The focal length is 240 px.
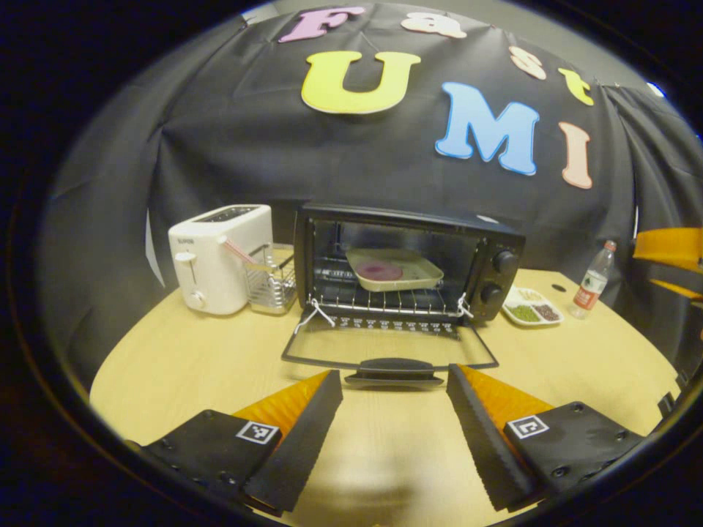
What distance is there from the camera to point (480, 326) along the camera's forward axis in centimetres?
37.3

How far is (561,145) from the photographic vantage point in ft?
1.570

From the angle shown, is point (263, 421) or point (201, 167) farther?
point (201, 167)

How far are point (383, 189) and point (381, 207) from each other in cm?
30.9

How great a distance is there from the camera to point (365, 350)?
0.322m

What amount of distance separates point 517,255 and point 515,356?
0.192m

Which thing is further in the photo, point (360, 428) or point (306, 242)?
point (306, 242)

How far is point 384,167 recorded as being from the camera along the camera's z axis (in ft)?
1.934

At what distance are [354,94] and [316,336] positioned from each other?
0.682 m

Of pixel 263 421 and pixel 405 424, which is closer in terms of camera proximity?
pixel 263 421

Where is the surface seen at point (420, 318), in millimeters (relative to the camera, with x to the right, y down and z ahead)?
(115, 105, 372)

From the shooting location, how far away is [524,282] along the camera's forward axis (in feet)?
1.833

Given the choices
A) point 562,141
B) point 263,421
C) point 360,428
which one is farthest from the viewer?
point 562,141

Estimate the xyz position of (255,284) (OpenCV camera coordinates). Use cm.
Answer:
(-17.5, 4.1, 40.0)

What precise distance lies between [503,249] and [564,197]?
63.0cm

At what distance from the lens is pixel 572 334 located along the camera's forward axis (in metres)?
0.310

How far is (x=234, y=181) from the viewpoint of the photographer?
60.7 centimetres

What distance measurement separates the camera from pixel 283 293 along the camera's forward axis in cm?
41.3

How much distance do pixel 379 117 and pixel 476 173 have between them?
335 mm

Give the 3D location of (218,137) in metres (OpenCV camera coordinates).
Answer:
(-0.432, -0.437, 0.539)

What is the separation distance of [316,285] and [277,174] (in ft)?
1.338

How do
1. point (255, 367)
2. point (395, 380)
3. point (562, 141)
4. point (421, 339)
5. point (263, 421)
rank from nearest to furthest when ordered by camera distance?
point (263, 421) < point (395, 380) < point (255, 367) < point (421, 339) < point (562, 141)

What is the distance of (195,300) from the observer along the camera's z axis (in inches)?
14.05
